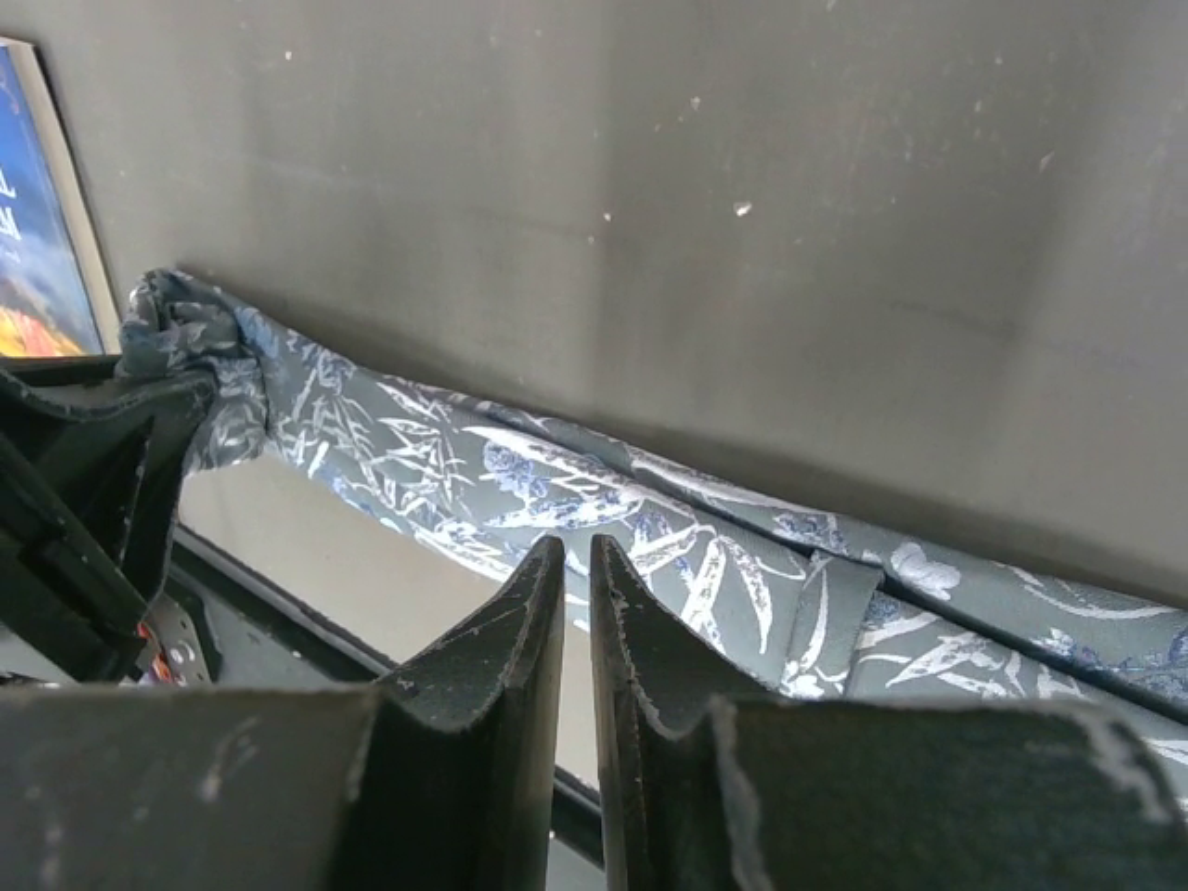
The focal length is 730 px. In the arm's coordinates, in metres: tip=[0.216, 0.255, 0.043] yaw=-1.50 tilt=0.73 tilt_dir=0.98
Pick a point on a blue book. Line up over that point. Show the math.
Blue book: pixel (56, 296)
Going straight down, the gripper lands at: (633, 505)
Gap right in the image ≈ -0.287 m
Gap up in the image ≈ 0.006 m
Image right, in the arm's axes = (cos(yaw), sin(yaw)) = (cos(-1.50), sin(-1.50)) = (0.071, -0.997)
Image up, in the arm's axes = (-sin(yaw), cos(yaw)) = (0.997, 0.071)
Move = gap right × image right + gap up × image up = -0.287 × (0.071, -0.997) + 0.006 × (0.997, 0.071) = (-0.014, 0.287) m
Goal = tip + move = (0.216, 0.255) + (-0.014, 0.287) = (0.202, 0.542) m
Length of the move = √((-0.014)² + 0.287²) = 0.287 m
Lined up already (within 0.02 m)? 0.287 ≥ 0.02, so no
